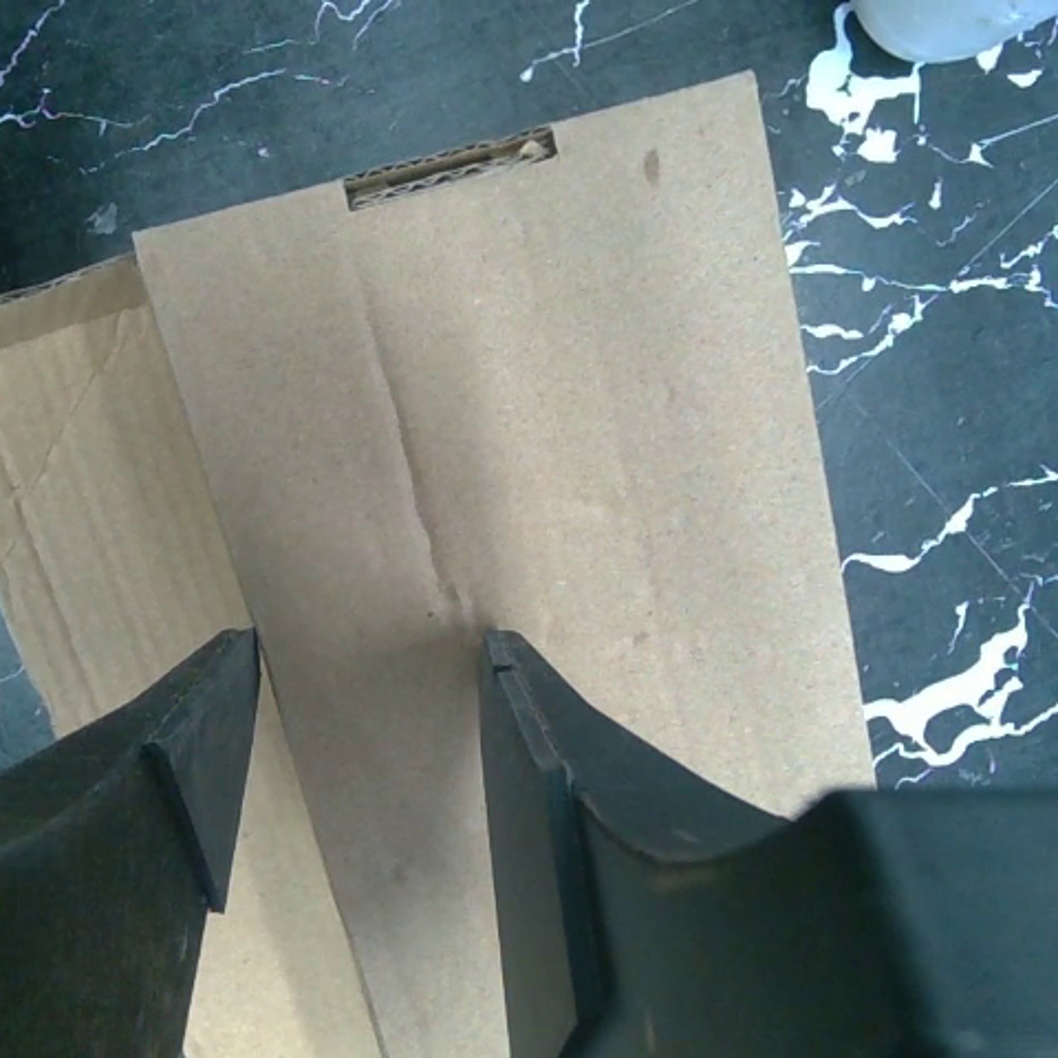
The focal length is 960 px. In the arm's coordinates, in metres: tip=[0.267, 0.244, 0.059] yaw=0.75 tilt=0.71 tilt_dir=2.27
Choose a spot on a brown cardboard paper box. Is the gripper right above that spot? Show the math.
Brown cardboard paper box: pixel (439, 428)
Spot straight below the gripper: (361, 651)
Gap right in the image ≈ 0.012 m
Gap up in the image ≈ 0.035 m
Image right, in the arm's axes = (cos(yaw), sin(yaw)) = (cos(0.75), sin(0.75)) = (0.732, 0.682)
Image up, in the arm's axes = (-sin(yaw), cos(yaw)) = (-0.682, 0.732)
Move = gap right × image right + gap up × image up = 0.012 × (0.732, 0.682) + 0.035 × (-0.682, 0.732) = (-0.015, 0.034) m
Goal = tip + move = (0.267, 0.244) + (-0.015, 0.034) = (0.252, 0.278) m
Distance to move = √((-0.015)² + 0.034²) = 0.037 m
Lined up (within 0.02 m)? 0.037 ≥ 0.02, so no
